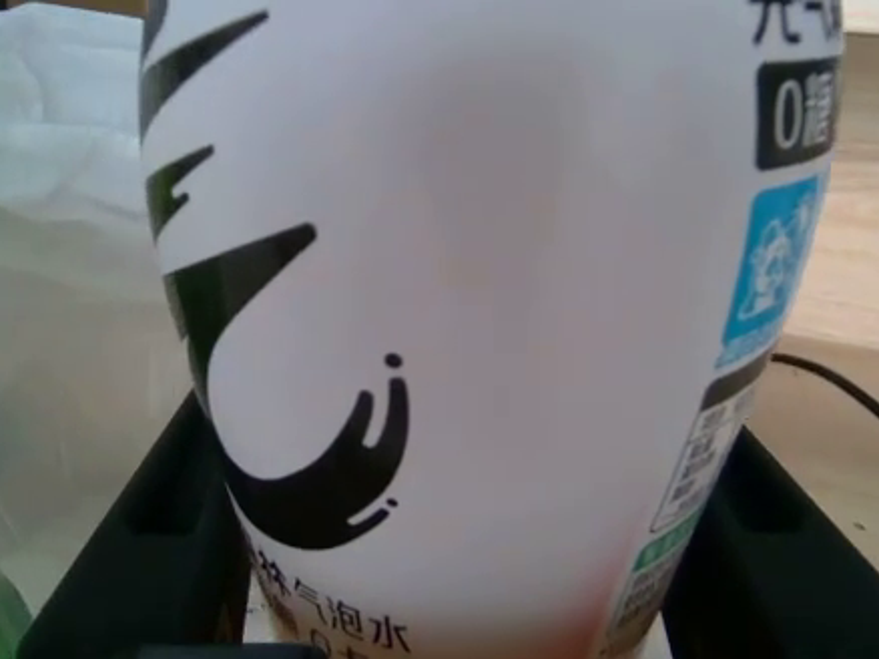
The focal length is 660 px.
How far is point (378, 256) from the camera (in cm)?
5.3
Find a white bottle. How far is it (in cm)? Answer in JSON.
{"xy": [478, 302], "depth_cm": 5.3}
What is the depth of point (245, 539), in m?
0.09
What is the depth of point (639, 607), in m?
0.08
